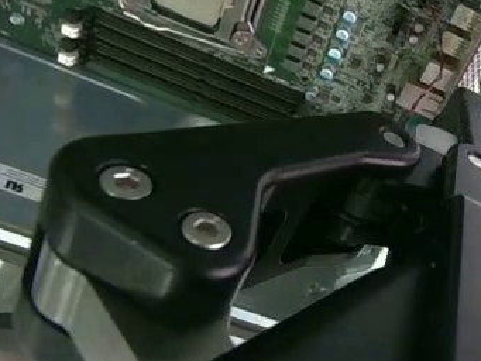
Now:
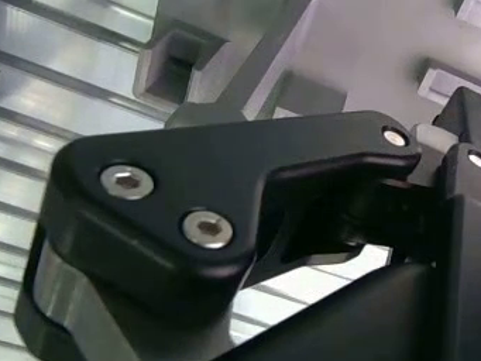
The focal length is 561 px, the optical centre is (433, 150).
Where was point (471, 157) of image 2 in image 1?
moved
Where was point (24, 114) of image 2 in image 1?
hidden
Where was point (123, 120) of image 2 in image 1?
out of view
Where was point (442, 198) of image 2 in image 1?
on the gripper
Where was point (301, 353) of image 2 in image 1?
on the gripper
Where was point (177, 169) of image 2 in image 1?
on the gripper
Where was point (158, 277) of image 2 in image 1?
on the gripper
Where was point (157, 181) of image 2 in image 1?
on the gripper
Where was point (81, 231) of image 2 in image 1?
on the gripper
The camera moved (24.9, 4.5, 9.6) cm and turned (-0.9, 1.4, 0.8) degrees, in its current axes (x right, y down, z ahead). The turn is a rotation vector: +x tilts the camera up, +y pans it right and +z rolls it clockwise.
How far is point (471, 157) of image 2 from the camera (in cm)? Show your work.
Same point in image 1: it moved, so can't triangulate
Estimated depth ~ 12.8 cm
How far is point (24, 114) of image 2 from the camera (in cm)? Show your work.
Same point in image 1: hidden, so can't triangulate
Estimated depth ~ 33.8 cm
